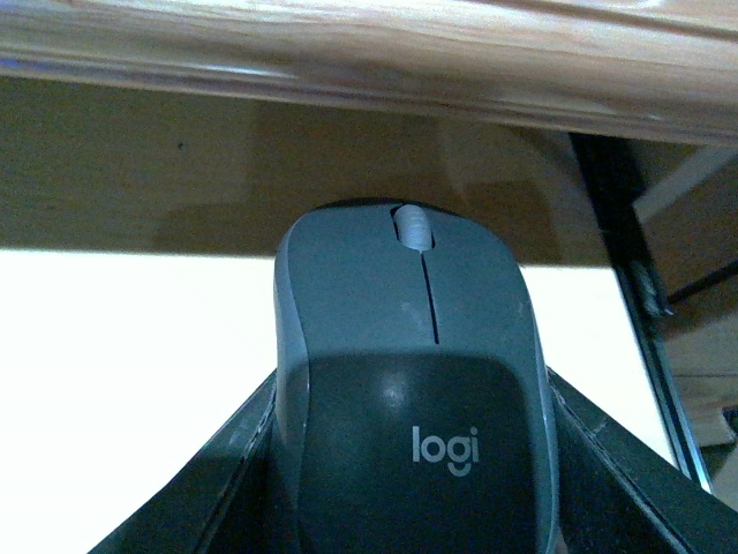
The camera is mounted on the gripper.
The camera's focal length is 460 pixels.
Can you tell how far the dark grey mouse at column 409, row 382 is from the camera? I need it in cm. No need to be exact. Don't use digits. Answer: Eight centimetres
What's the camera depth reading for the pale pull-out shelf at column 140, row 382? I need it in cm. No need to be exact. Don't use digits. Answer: Eleven centimetres
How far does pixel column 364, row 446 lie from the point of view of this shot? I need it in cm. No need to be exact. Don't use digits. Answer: Seven centimetres
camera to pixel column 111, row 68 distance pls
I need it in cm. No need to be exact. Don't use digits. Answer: Seven centimetres
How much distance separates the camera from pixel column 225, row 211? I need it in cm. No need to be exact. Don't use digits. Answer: Thirteen centimetres
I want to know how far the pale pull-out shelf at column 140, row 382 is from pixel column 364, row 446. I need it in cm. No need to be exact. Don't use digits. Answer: Six centimetres
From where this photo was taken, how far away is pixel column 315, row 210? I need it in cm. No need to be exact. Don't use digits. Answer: Eleven centimetres
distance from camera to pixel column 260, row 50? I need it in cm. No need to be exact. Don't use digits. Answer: Seven centimetres
